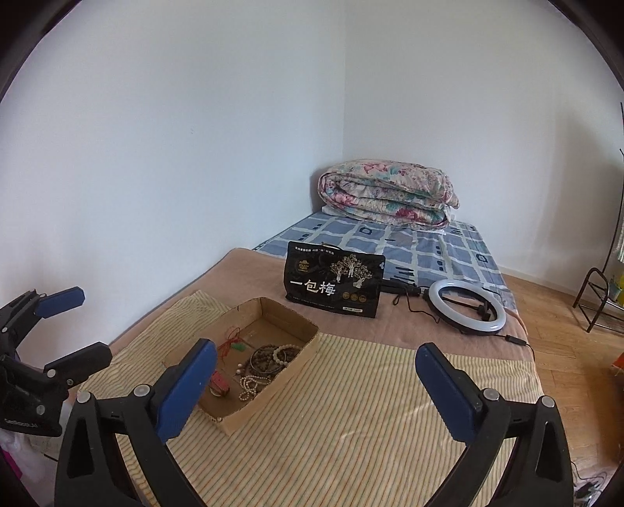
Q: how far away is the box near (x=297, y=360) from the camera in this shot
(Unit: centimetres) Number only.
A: 38.8
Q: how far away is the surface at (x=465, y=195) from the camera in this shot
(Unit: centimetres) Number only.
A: 134.7
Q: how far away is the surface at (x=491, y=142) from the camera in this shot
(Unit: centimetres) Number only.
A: 109.6
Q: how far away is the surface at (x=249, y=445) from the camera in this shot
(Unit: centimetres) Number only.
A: 28.5
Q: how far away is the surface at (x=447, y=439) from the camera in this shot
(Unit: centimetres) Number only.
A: 27.5
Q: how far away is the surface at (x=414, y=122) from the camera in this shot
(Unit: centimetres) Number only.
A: 127.8
